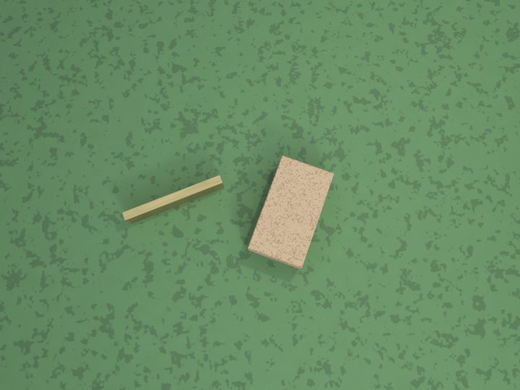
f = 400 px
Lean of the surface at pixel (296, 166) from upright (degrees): 90
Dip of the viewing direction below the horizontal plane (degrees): 77
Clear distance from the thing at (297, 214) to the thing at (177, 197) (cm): 5.0
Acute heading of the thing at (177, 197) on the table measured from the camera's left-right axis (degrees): 22
